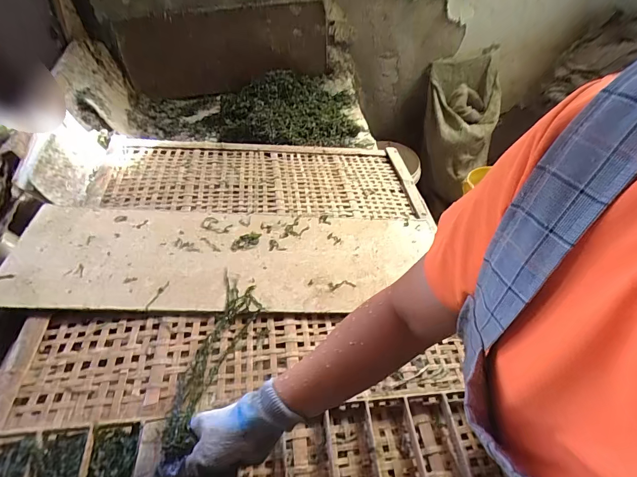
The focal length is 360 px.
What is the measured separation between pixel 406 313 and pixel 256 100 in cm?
100.8

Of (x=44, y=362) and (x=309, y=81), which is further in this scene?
(x=309, y=81)

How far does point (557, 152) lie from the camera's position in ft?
0.66

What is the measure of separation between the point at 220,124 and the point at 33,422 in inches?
38.26

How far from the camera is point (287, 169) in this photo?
3.045 ft

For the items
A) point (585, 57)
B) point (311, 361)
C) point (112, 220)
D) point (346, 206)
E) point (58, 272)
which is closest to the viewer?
point (311, 361)

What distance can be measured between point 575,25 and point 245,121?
1.45 meters

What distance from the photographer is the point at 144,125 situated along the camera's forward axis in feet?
4.13

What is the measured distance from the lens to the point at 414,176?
158.0 centimetres

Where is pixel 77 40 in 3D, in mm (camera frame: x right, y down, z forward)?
(-770, -633, 1134)

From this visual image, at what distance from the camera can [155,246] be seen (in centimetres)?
67.4

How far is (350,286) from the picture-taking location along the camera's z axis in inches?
25.90

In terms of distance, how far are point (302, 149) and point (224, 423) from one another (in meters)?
0.79

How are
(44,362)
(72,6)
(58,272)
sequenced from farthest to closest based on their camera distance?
(72,6) > (58,272) > (44,362)

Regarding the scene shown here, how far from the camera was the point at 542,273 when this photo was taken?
21.4 centimetres

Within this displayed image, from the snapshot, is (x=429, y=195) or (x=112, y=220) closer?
(x=112, y=220)

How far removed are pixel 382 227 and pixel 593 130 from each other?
0.59 metres

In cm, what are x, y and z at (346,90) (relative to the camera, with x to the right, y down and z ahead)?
(11.1, -59.4, 142.8)

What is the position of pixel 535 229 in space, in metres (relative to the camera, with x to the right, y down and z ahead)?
(0.132, -0.006, 0.215)

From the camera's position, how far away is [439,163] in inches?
62.99

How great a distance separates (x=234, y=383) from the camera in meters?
0.52

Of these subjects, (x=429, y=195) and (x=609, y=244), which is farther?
(x=429, y=195)

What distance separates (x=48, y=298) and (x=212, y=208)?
32.4 centimetres
